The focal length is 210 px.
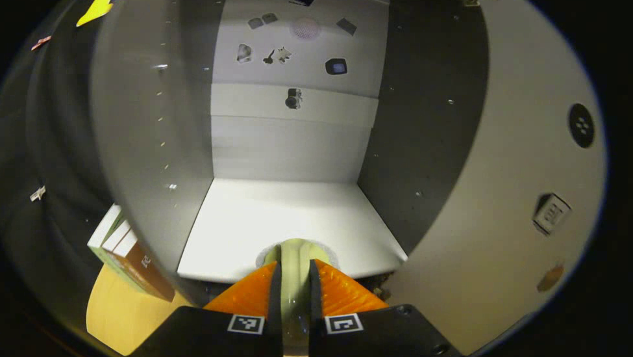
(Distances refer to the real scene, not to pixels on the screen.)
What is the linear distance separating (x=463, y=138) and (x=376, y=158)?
0.801ft

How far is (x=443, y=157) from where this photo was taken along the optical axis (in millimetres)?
254

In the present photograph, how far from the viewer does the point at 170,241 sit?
0.210 m

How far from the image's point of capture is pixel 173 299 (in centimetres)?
37.3

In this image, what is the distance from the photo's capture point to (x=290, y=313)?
91 mm

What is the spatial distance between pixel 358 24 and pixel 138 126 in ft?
1.503

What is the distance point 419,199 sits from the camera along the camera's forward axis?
30.3 centimetres

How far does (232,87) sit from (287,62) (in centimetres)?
12.9

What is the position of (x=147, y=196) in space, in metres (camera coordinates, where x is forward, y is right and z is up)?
(0.160, -0.170, -0.025)

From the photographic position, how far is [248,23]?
29.0 centimetres

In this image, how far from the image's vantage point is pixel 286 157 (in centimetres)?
46.6

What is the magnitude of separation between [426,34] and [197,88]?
406 millimetres

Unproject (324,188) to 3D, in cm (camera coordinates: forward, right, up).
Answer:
(50.7, 2.1, -2.7)

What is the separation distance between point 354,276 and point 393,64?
0.451m

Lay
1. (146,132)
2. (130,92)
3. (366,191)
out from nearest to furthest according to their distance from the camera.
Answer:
(130,92) → (146,132) → (366,191)

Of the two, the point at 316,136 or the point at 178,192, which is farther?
the point at 316,136

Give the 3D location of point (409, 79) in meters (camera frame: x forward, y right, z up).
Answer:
(0.314, 0.177, 0.201)

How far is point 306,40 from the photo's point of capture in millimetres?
335

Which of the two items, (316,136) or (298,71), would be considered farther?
(316,136)

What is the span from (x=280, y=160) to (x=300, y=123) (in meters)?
0.110

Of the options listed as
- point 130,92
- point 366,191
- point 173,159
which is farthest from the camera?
point 366,191

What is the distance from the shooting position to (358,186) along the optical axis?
536 mm

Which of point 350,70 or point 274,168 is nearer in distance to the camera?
point 350,70
